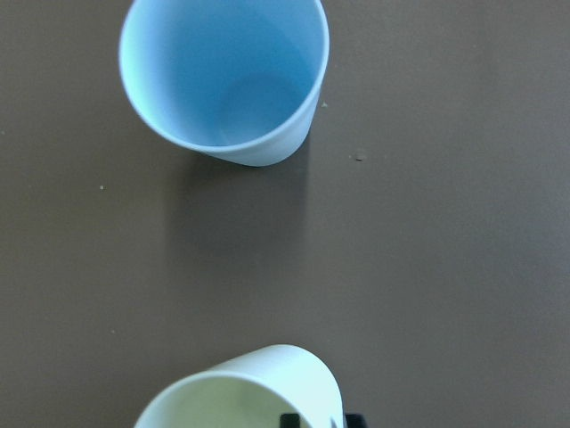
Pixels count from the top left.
Measured from the camera, the surface at column 335, row 262 is 0.219 meters away.
Measured from the camera, the surface at column 169, row 47 is 0.176 meters away.
Measured from the camera, the surface at column 305, row 72 is 0.201 meters away.
Measured from the camera, the surface at column 548, row 118 is 0.214 meters away.
Measured from the camera, the surface at column 264, row 281 is 0.223 meters away.
Measured from the camera, the surface at column 460, row 119 is 0.218 meters away.
